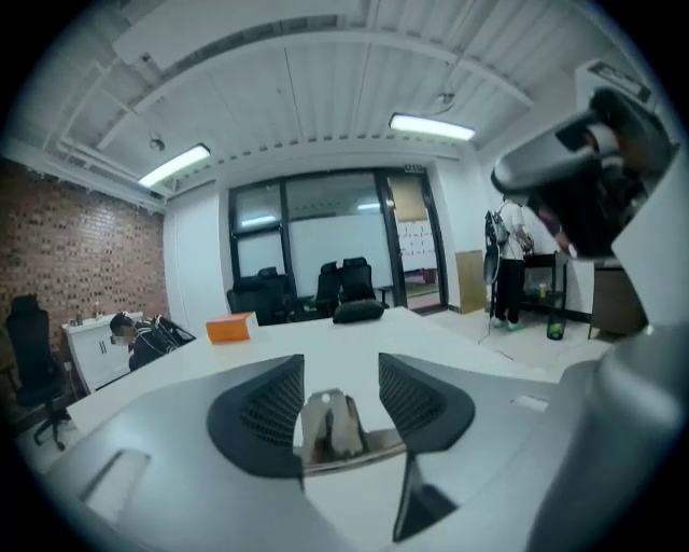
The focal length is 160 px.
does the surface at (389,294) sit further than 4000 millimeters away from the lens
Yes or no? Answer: No
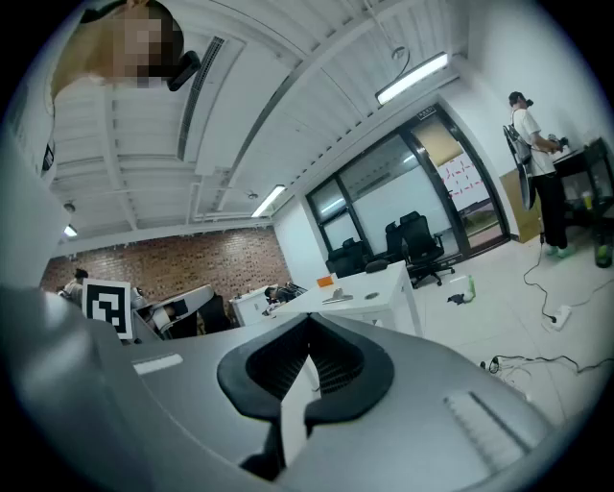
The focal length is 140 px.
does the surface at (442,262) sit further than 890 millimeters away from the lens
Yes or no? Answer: Yes
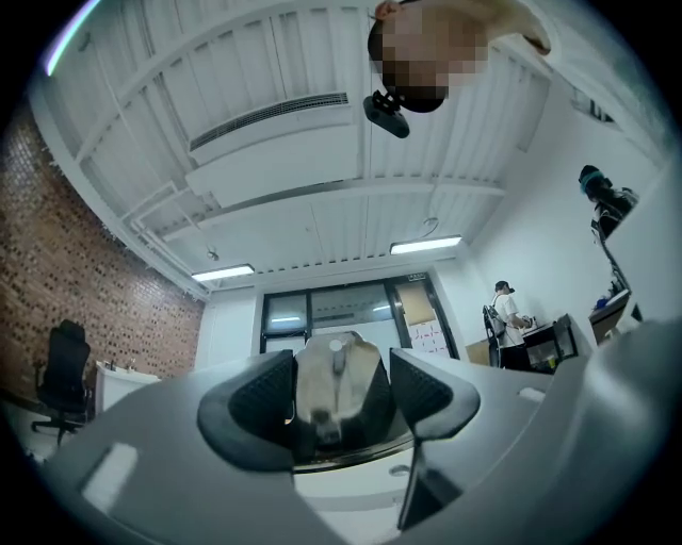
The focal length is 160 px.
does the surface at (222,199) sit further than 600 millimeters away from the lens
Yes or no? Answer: Yes
